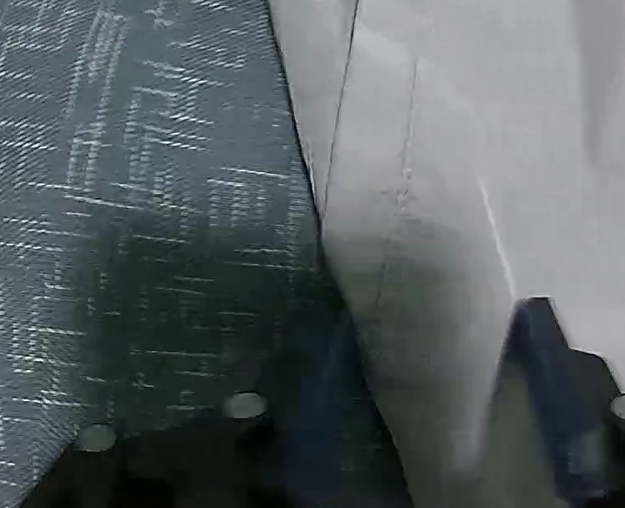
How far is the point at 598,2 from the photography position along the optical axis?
0.384 feet

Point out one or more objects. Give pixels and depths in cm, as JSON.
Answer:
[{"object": "grey jacket", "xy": [477, 3], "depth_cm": 11.5}, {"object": "blue bedspread", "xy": [17, 104], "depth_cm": 10.3}]

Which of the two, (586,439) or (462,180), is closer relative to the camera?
(586,439)

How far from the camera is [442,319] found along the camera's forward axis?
10.6 centimetres

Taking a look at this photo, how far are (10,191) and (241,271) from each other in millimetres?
56

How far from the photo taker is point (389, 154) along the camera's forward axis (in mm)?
108

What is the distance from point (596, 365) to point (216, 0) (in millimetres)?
119

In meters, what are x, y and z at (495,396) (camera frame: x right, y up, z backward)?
(0.038, -0.032, -0.103)

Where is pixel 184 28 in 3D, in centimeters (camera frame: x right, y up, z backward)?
(-3.3, 5.2, -11.4)

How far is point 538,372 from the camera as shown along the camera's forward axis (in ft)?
0.28

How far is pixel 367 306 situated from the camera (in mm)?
109

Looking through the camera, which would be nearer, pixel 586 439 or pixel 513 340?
pixel 586 439

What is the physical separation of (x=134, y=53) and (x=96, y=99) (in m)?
0.01

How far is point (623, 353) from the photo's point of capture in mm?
106

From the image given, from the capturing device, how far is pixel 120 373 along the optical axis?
0.336ft

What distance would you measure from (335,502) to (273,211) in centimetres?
6.6

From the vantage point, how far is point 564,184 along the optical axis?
0.11m
